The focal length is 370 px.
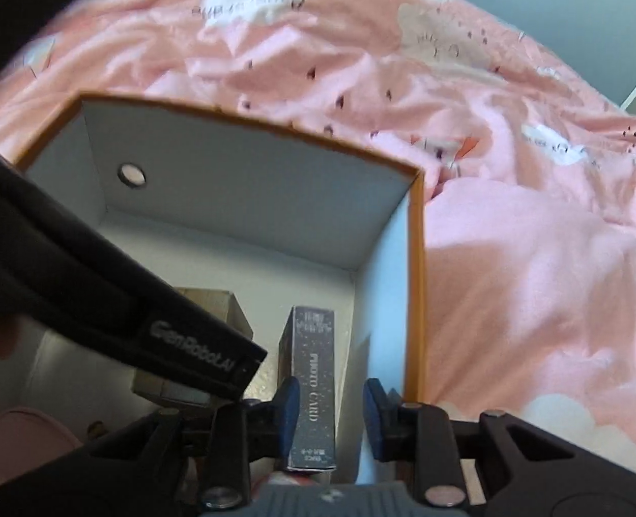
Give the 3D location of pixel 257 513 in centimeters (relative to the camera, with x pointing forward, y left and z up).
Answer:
(5.0, 1.0, -4.0)

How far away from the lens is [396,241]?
0.705ft

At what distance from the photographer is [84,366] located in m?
0.211

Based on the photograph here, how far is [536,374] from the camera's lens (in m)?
0.181

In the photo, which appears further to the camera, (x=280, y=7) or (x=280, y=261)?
(x=280, y=7)

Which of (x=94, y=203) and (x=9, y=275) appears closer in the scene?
(x=9, y=275)

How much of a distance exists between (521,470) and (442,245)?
206 millimetres

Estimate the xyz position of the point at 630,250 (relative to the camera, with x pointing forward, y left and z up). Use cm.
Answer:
(26.6, -28.8, 1.6)

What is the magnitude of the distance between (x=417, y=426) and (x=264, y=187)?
0.190 meters

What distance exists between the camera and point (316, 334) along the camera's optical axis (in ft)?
0.638

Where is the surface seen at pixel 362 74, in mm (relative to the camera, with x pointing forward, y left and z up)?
(409, -49, 217)

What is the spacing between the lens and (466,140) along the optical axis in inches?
16.65

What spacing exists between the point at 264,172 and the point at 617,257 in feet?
0.944

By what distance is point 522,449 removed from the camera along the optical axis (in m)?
0.069

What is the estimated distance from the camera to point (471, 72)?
0.578 m

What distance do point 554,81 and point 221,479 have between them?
3.054ft

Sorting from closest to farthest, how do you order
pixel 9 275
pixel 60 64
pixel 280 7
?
pixel 9 275 → pixel 60 64 → pixel 280 7

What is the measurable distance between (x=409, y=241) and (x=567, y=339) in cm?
12.1

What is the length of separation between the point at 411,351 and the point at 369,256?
123 mm

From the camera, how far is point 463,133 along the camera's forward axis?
1.397ft

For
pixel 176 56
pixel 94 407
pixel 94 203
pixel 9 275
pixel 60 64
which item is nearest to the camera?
pixel 9 275

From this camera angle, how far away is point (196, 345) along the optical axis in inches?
3.48

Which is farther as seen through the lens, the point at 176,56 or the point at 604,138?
the point at 604,138
